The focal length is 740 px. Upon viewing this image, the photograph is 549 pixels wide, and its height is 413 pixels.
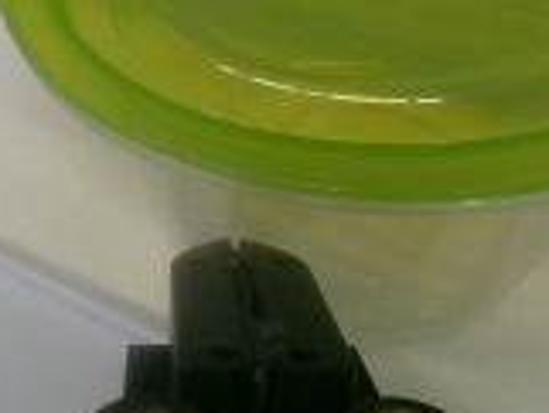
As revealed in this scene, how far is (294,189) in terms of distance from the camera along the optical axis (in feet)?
0.372

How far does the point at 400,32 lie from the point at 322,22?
1.9 cm

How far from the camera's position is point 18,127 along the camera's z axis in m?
0.176

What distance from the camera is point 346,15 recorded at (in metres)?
0.190

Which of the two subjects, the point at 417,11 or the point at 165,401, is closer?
the point at 165,401

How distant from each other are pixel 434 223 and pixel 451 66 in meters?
0.048

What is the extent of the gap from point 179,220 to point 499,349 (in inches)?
2.62

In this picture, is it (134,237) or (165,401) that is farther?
(134,237)

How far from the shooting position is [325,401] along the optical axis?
0.255 feet

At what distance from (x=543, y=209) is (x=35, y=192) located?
0.105 m

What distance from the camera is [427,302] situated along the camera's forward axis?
5.48 inches

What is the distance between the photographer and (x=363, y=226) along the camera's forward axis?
0.146 metres

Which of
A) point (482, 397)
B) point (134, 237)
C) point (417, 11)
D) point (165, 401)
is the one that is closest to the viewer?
point (165, 401)

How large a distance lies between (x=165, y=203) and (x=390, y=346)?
56 mm

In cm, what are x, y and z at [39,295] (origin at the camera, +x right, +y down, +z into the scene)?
(-5.4, 2.0, 16.2)

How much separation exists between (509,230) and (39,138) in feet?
0.345

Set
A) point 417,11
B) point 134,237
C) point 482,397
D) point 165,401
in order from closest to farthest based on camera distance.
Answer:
point 165,401 < point 482,397 < point 134,237 < point 417,11

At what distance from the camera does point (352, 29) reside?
0.613 feet

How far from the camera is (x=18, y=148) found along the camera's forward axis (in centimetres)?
17.1

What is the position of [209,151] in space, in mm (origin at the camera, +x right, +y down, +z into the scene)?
(-11, -9, 119)

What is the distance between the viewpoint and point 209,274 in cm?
9.6

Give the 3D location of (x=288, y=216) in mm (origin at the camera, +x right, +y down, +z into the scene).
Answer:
(2, 2, 147)
